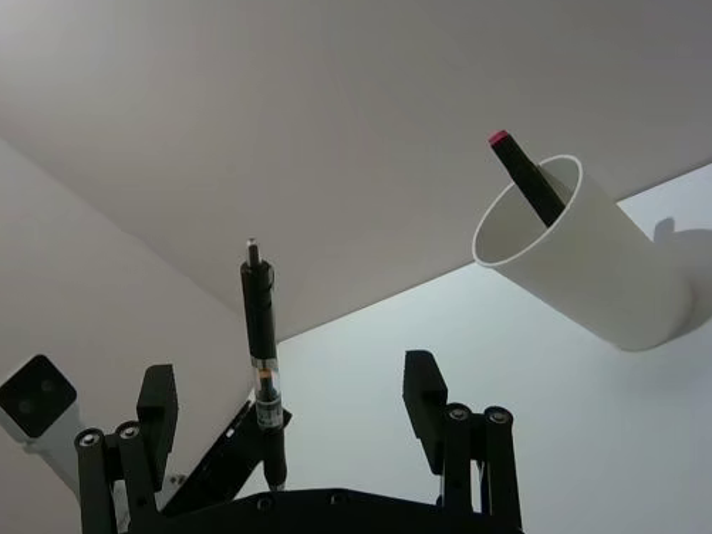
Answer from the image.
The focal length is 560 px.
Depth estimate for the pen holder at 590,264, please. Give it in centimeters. Maybe 31.4 centimeters.
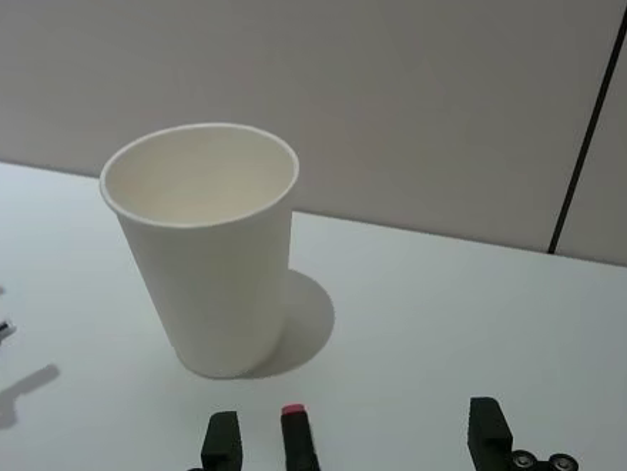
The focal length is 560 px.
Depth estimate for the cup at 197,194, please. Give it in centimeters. Maybe 29.2 centimeters.
